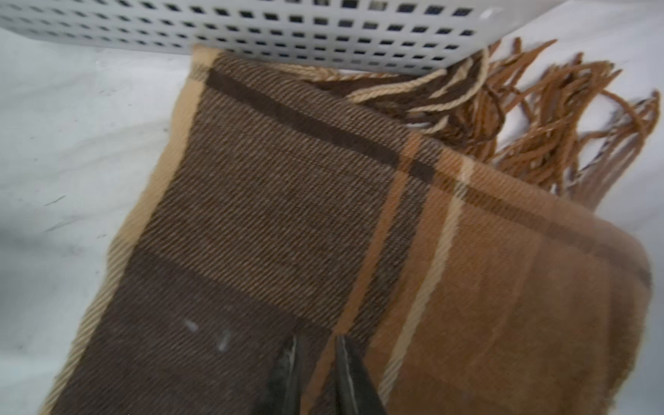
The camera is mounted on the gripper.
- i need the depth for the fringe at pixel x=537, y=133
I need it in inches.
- 6.7 inches
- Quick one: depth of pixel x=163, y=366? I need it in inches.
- 4.9 inches
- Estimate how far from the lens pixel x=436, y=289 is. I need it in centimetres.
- 13.6 centimetres
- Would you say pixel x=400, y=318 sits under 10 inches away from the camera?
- yes
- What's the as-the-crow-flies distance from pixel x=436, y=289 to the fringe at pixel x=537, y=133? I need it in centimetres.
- 12.0 centimetres
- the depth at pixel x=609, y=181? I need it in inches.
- 6.8 inches
